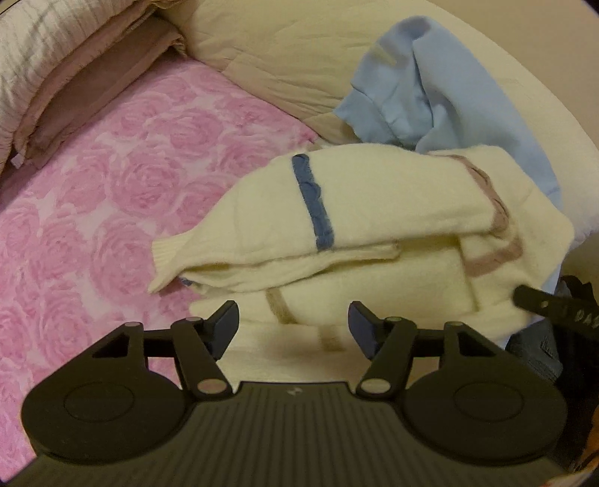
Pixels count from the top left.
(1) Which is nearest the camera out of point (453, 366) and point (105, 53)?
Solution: point (453, 366)
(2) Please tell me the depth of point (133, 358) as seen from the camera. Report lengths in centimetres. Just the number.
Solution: 6.5
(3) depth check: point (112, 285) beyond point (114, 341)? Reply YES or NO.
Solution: YES.
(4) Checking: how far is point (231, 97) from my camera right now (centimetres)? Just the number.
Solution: 49.5
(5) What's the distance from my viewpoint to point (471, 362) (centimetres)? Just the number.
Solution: 6.1
